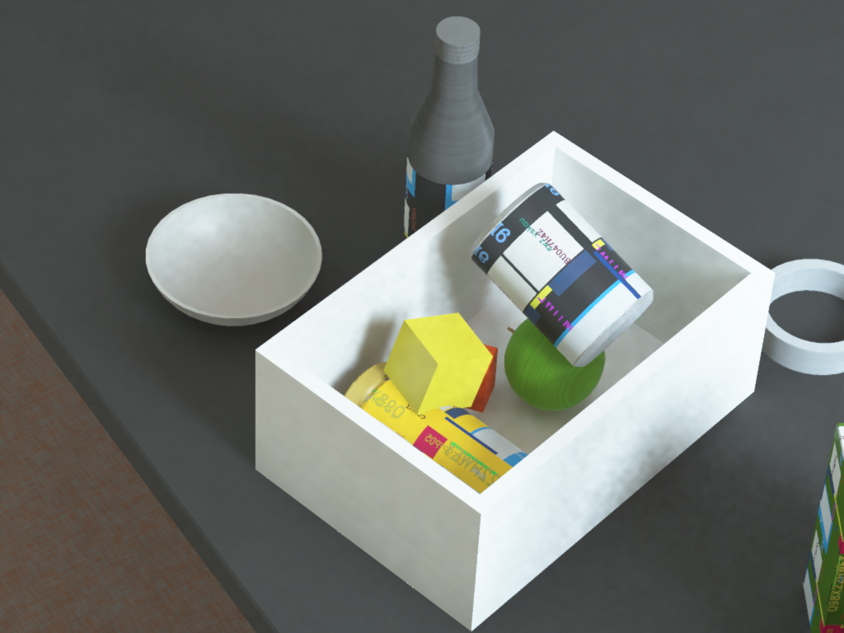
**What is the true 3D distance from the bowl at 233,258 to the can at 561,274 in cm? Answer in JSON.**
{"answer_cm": 30}

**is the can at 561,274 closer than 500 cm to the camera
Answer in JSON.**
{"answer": true}

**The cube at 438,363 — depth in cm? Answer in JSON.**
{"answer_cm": 200}

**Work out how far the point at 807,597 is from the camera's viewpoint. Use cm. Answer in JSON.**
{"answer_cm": 201}

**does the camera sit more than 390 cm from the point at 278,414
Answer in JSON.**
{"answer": false}

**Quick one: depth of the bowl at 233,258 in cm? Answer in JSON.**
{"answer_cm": 221}

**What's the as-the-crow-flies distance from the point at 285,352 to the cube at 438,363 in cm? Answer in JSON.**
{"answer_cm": 10}

